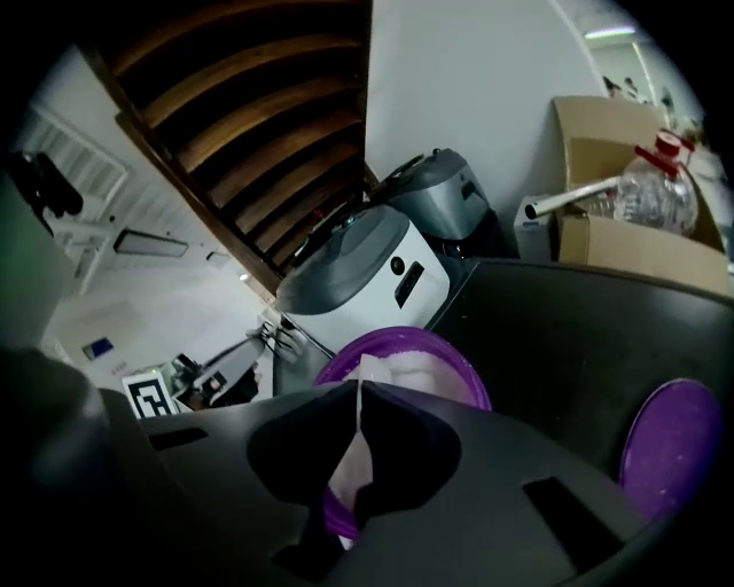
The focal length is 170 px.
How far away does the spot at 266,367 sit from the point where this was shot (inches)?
105.3
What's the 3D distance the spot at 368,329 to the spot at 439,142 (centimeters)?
124.9
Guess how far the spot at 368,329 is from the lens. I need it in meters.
0.435
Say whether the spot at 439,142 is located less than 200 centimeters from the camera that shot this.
Yes.
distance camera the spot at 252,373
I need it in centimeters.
21.0
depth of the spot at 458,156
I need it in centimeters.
67.7
